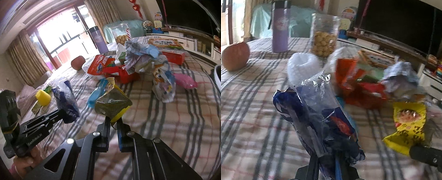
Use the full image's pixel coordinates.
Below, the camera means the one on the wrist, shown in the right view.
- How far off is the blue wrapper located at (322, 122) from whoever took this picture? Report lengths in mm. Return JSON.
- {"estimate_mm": 108}
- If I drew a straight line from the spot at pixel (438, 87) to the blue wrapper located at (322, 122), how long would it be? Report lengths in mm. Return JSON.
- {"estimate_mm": 1863}
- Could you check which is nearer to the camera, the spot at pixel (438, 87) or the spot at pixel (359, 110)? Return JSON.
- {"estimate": "spot at pixel (359, 110)"}
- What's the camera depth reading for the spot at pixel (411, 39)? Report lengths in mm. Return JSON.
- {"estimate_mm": 1563}
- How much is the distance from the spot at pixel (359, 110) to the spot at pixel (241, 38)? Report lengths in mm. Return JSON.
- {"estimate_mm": 2594}
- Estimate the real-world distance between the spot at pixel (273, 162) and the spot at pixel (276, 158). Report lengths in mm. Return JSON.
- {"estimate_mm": 7}
